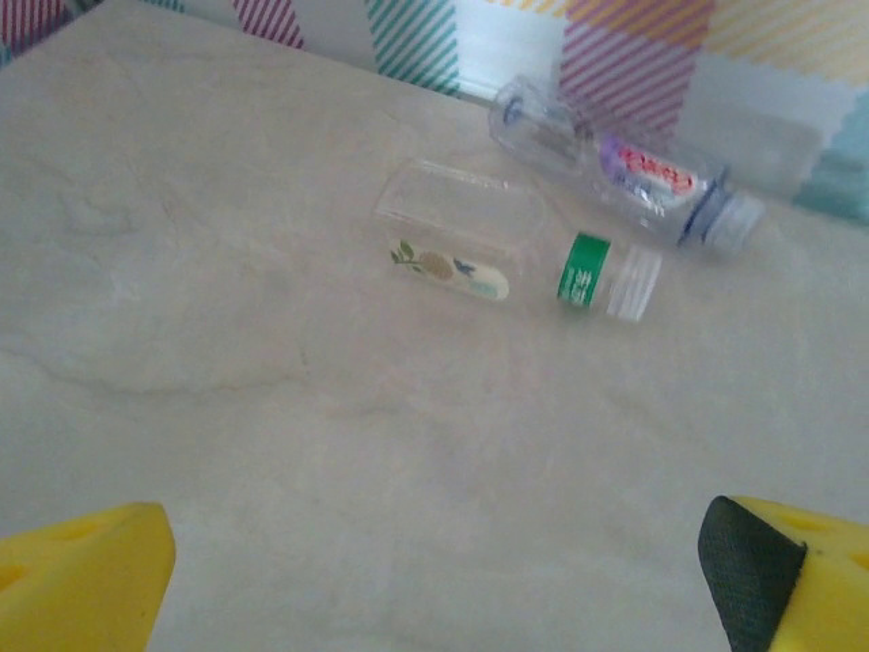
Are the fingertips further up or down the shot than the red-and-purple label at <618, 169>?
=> The fingertips are further down in the shot.
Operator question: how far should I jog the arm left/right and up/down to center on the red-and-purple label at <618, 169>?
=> That's 11.1 centimetres right and 1.7 centimetres up.
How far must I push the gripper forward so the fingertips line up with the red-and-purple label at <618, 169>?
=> 26.1 centimetres forward.
